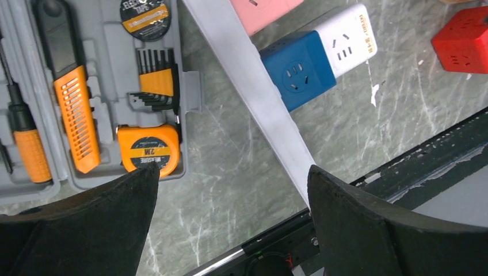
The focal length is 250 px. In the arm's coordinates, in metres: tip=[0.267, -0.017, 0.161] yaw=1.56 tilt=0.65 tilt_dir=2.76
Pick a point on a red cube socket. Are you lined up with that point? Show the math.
Red cube socket: at (460, 42)
Going straight down, the gripper lands at: (203, 117)
Gap right in the picture ≈ 0.321 m
Gap up in the picture ≈ 0.091 m
Picture right, in the arm's axes = (cos(yaw), sin(yaw)) = (cos(1.56), sin(1.56)) = (0.011, 1.000)
Picture up, in the arm's axes = (-sin(yaw), cos(yaw)) = (-1.000, 0.011)
Move = gap right * picture right + gap up * picture up = 0.321 * (0.011, 1.000) + 0.091 * (-1.000, 0.011) = (-0.087, 0.322) m
Target = tip + move = (0.267, -0.017) + (-0.087, 0.322) = (0.180, 0.305) m
Length of the move = sqrt((-0.087)^2 + 0.322^2) = 0.334 m
Lined up (within 0.02 m)? 0.334 >= 0.02, so no
